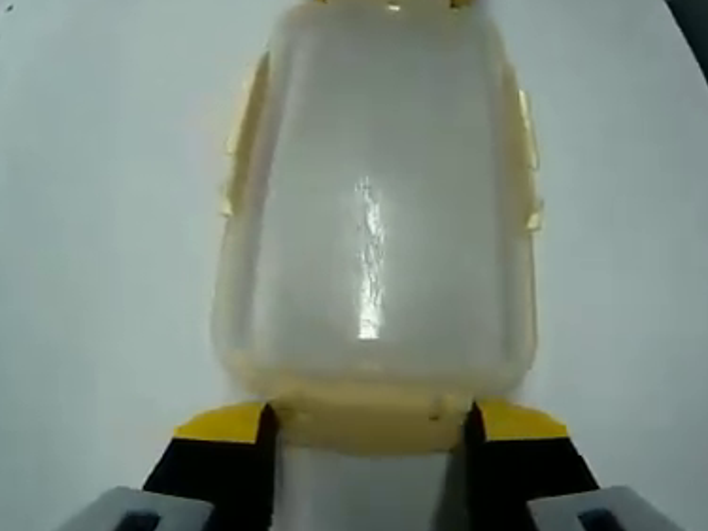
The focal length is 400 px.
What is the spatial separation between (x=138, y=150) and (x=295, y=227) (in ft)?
0.291

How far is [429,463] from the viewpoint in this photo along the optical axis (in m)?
0.121

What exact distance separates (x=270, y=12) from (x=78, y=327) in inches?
7.16

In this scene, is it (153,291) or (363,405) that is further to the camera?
(153,291)

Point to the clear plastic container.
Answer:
[370,214]

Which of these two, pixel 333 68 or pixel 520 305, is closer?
pixel 520 305

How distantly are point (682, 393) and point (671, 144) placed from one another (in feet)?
0.398

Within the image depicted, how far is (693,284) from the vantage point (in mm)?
129

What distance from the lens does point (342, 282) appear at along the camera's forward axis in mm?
140

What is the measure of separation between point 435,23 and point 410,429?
7.13 inches

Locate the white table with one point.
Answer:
(23, 195)

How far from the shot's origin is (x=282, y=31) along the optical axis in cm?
17.3

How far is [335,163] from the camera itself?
0.495 ft

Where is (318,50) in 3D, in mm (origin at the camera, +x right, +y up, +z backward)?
(-19, 100, -168)

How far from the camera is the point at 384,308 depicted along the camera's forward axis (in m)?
0.137

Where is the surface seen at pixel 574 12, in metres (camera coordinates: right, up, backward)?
(0.128, 0.145, -0.171)

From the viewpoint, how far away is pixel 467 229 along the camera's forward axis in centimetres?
13.8

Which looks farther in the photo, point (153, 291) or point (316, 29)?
point (316, 29)

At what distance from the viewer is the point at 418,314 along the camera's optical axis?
13.5 centimetres
